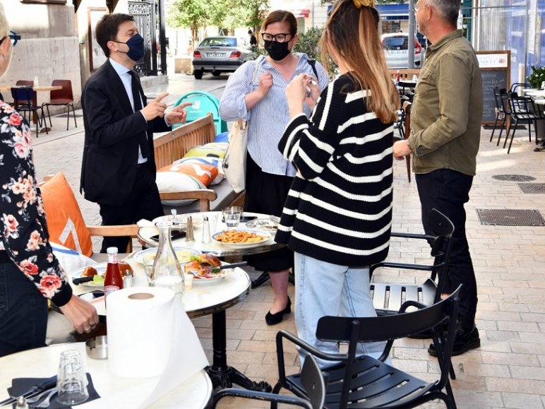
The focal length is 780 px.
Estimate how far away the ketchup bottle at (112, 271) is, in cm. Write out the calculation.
Endpoints: (111, 246), (113, 291)
Physical span ≈ 18.8 cm
Span in pixels = √((113 − 111)² + (291 − 246)²) = 45 px
Depth = focal length × physical span ÷ span in pixels = 780 × 18.8 ÷ 45 = 325.9 cm
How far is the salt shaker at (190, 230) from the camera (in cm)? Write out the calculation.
Endpoints: (188, 215), (190, 243)
Physical span ≈ 15.6 cm
Span in pixels = √((190 − 188)² + (243 − 215)²) = 28 px
Depth = focal length × physical span ÷ span in pixels = 780 × 15.6 ÷ 28 = 434.6 cm
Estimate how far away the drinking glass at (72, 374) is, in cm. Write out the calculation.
Endpoints: (70, 349), (73, 406)
Physical span ≈ 16.7 cm
Span in pixels = √((73 − 70)² + (406 − 349)²) = 57 px
Depth = focal length × physical span ÷ span in pixels = 780 × 16.7 ÷ 57 = 228.5 cm
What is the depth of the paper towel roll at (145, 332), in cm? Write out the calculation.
Endpoints: (141, 287), (141, 378)
Physical span ≈ 26.9 cm
Span in pixels = 378 − 287 = 91 px
Depth = focal length × physical span ÷ span in pixels = 780 × 26.9 ÷ 91 = 230.6 cm
